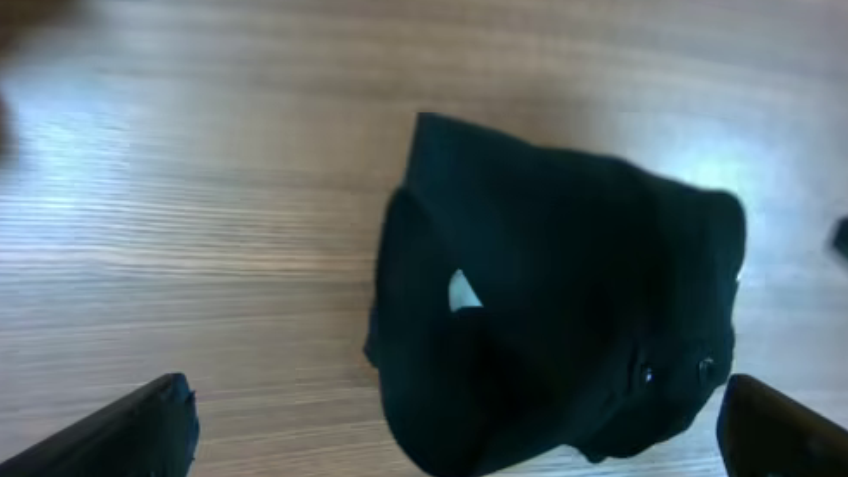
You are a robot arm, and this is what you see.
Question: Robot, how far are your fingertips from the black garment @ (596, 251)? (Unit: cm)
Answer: 20

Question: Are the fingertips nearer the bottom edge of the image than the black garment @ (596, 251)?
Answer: yes

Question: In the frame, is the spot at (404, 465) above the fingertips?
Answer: no

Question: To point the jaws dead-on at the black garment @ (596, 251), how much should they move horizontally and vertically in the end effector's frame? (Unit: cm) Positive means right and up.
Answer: 7, -8

